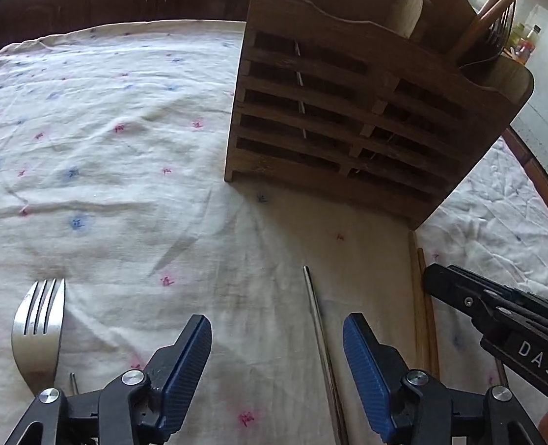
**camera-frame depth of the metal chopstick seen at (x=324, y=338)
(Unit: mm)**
138 mm.

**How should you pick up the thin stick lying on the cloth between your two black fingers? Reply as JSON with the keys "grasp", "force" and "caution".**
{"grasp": "close the fingers across its narrow width, near the middle of its length", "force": "gentle but firm enough that it does not slip or roll", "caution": "avoid pressing into the table or dragging the cloth"}

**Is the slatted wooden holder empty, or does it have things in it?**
The slatted wooden holder has things in it.

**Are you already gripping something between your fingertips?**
No, they're apart and empty.

